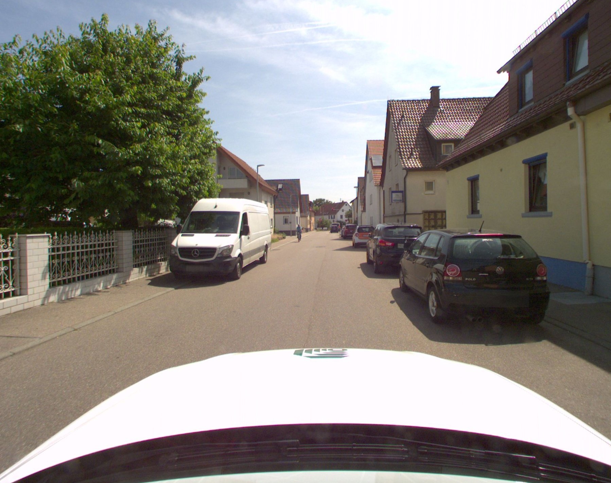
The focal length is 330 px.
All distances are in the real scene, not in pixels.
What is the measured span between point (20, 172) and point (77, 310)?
3.80 metres

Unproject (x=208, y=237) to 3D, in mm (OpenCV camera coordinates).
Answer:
(-2854, -146, 9833)

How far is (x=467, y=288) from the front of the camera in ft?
15.1

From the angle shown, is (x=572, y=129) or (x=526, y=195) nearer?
(x=572, y=129)

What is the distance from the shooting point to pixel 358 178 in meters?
55.4

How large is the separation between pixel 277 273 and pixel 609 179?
8707 mm

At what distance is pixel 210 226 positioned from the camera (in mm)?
11544

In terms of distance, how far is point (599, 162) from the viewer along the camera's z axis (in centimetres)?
589

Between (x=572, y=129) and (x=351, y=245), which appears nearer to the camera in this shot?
(x=572, y=129)

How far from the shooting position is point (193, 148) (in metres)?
11.3

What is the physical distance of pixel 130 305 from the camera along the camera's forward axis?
707 centimetres

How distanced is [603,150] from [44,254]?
10.9 m

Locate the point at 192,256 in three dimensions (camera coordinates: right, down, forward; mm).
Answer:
(-3164, 401, 9406)

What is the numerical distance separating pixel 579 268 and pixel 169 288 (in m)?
9.41

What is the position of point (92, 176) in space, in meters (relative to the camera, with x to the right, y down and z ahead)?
(-5.08, -1.54, 7.98)

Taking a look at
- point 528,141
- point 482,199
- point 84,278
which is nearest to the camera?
point 528,141

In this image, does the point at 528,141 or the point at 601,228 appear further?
the point at 528,141

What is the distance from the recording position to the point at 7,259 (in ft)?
22.4

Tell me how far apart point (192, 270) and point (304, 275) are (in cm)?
326

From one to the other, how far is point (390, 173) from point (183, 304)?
23133 millimetres

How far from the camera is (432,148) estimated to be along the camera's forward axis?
21.8 m

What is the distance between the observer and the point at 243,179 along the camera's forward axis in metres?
32.8

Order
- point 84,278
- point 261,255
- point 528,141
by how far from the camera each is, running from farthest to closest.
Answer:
point 261,255, point 84,278, point 528,141
